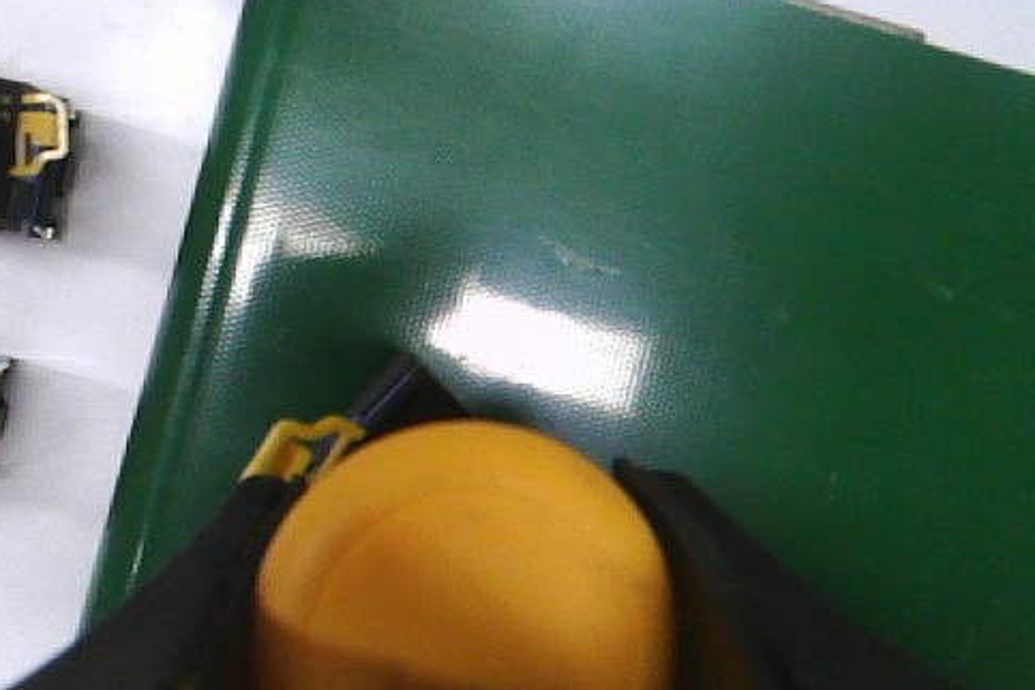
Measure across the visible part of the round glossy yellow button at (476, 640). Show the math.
Physical size ≈ 3.9 cm
Edges: (258, 640), (673, 640)
Apparent size = 673 - 258 = 415 px
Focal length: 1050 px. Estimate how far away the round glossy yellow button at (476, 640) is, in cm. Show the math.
Depth = focal length × physical size / apparent size = 1050 × 3.9 / 415 = 9.9 cm
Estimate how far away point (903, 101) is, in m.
0.176
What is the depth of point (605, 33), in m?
0.172
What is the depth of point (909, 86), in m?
0.176
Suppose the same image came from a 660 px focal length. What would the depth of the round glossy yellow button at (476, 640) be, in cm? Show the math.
Depth = focal length × physical size / apparent size = 660 × 3.9 / 415 = 6.2 cm
